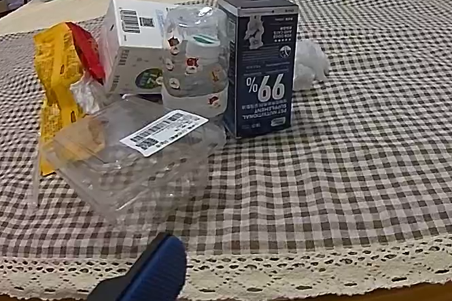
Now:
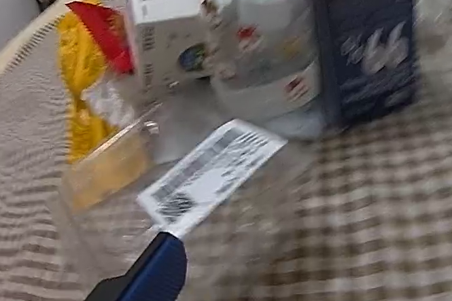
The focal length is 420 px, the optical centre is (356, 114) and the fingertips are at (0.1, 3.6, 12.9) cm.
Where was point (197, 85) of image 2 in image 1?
[145, 96]
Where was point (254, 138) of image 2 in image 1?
[191, 116]
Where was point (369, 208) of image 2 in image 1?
[251, 176]
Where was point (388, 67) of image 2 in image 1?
[272, 99]
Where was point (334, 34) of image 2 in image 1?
[242, 72]
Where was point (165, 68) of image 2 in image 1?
[126, 81]
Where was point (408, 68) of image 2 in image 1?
[286, 104]
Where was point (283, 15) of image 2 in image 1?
[213, 55]
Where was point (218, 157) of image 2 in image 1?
[170, 124]
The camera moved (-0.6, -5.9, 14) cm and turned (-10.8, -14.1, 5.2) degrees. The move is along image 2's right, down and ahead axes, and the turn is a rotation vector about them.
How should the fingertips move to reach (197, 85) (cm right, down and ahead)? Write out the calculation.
In image 1: (145, 96)
Lens distortion: too large to triangulate
Depth by eye ≈ 27.6 cm
Right of the camera ≈ -11.0 cm
Down from the camera ≈ -2.0 cm
Offset = (right, down, depth) − fingertips = (-11.0, -2.0, 27.6) − (0.1, 3.6, 12.9) = (-11.1, -5.6, 14.7) cm
Between the fingers? no
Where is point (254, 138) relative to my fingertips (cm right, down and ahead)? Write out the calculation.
In image 1: (191, 116)
Lens distortion: significant, but it mostly cancels in the depth
Corrected for the turn = (191, 116) rotated by (10.8, 14.1, -5.2) degrees = (298, 48)
Parallax in y = 48 − 138 = -90 px
Pixels from centre = 48 − 114 = -66 px
Depth = (focal length × move down − pixels from centre × move ahead) ÷ parallax = (420 × (-5.9) − (-66) × 14) ÷ (-90) = (-2478 − (-924)) ÷ (-90) = -1554 ÷ (-90) = 17.3 cm
Right of the camera = (x − centre x) × depth ÷ focal length = (254 − 356) × 17.3 ÷ 420 = -4.2 cm
Down from the camera = (y − centre y) × depth ÷ focal length = (138 − 114) × 17.3 ÷ 420 = 1.0 cm
Offset = (right, down, depth) − fingertips = (-4.2, 1.0, 17.3) − (0.1, 3.6, 12.9) = (-4.3, -2.6, 4.4) cm
Between the fingers? no
